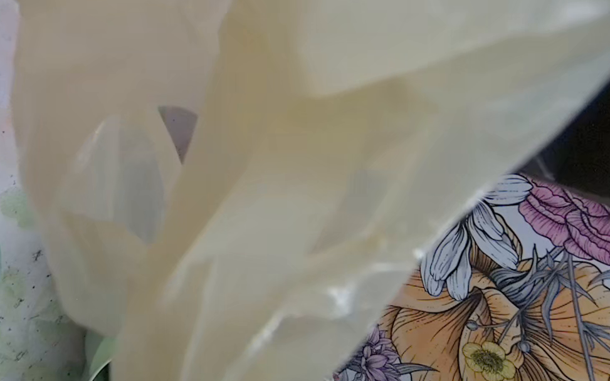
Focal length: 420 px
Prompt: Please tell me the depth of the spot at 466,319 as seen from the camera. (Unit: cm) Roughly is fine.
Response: 81 cm

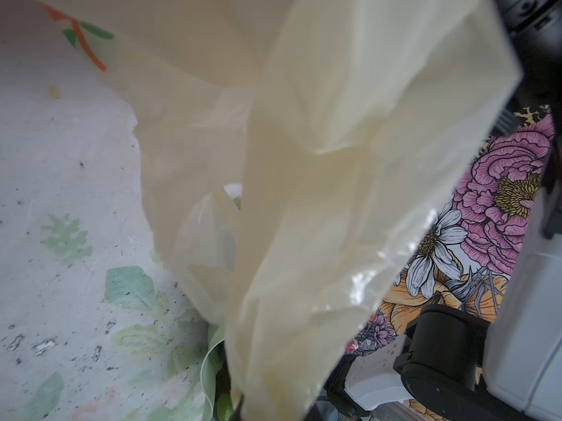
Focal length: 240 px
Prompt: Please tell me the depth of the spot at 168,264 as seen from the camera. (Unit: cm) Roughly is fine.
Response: 21 cm

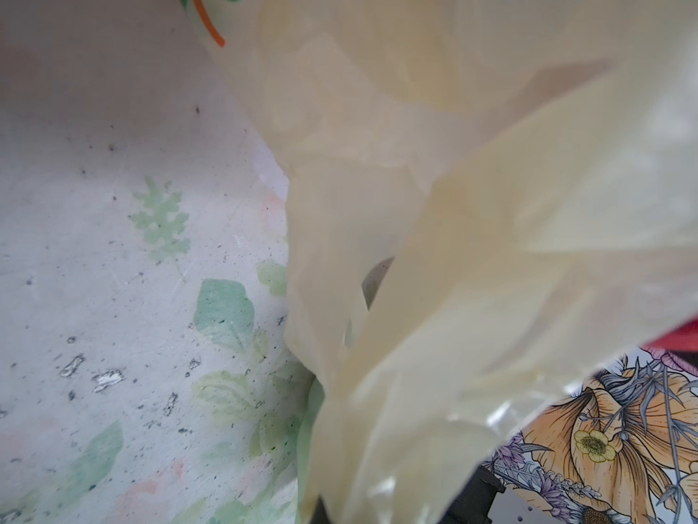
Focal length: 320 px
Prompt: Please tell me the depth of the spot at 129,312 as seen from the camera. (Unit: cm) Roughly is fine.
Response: 15 cm

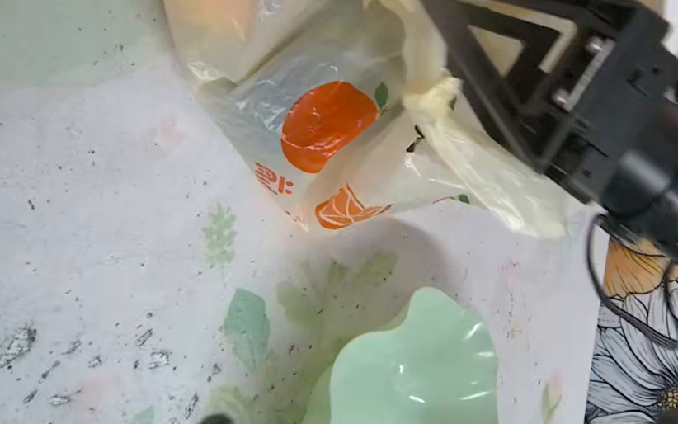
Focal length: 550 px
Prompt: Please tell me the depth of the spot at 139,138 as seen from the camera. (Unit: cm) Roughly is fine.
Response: 32 cm

